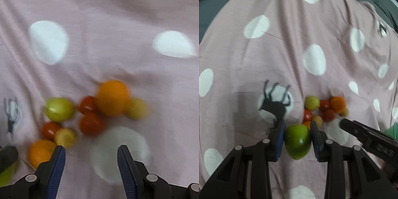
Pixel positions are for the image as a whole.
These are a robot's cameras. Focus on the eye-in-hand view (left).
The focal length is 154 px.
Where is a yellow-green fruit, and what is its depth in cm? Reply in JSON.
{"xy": [59, 110], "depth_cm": 19.3}
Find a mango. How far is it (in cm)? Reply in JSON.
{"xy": [2, 175], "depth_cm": 12.7}
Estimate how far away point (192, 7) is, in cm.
14.8
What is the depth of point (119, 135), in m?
0.183
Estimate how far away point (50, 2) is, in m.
0.182
